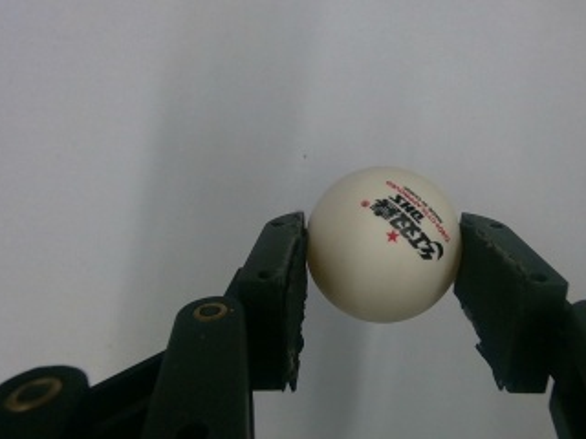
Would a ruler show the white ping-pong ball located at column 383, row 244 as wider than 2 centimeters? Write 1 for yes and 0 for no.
1

